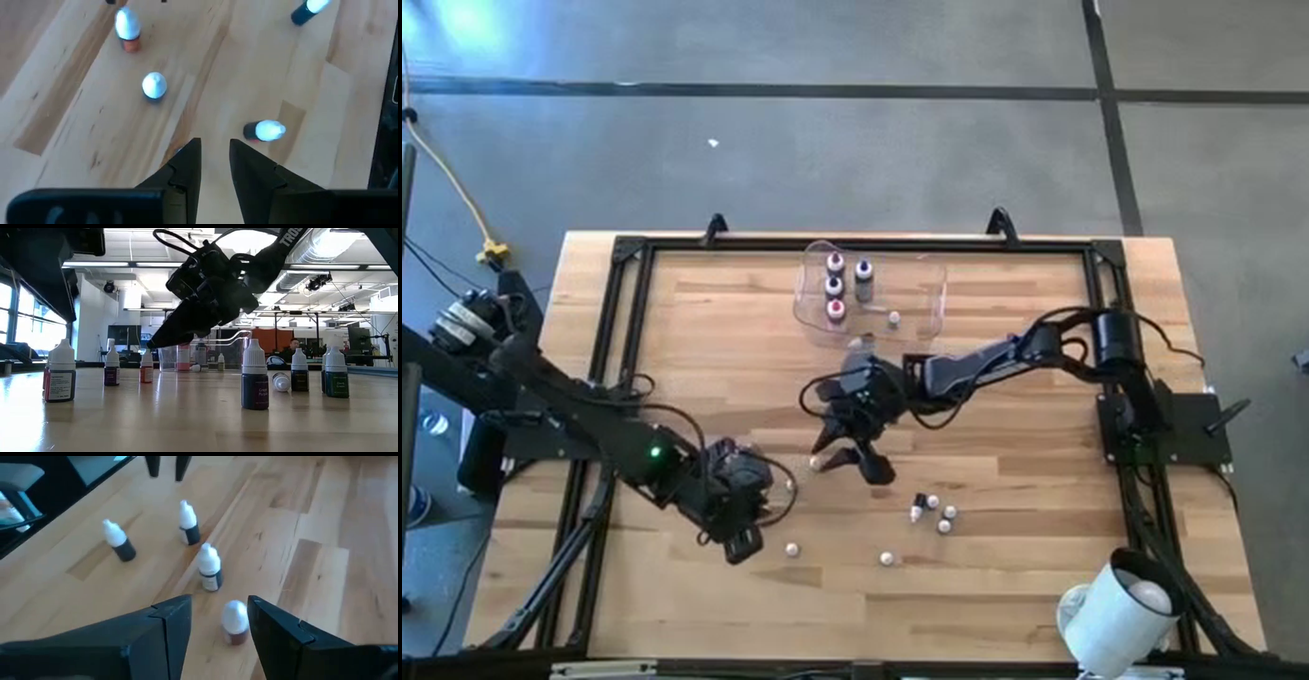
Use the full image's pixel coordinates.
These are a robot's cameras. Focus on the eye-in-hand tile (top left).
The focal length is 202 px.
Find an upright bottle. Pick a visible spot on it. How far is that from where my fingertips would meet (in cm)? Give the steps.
Where the fingertips would meet: pixel (218, 148), depth ≈ 11.0 cm
Upright bottle: pixel (154, 85), depth ≈ 14.3 cm
Forward = object depth - fingertip depth = 14.3 - 11.0 = 3.3 cm
Right of the fingertips ≈ -4.3 cm
Down from the fingertips ≈ -3.9 cm
Straight-line distance = sqrt(forward^2 + right^2 + down^2) = sqrt(3.3^2 + (-4.3)^2 + (-3.9)^2) = 6.7 cm
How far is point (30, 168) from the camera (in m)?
0.151
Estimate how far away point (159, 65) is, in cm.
18.8
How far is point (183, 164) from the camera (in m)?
0.072
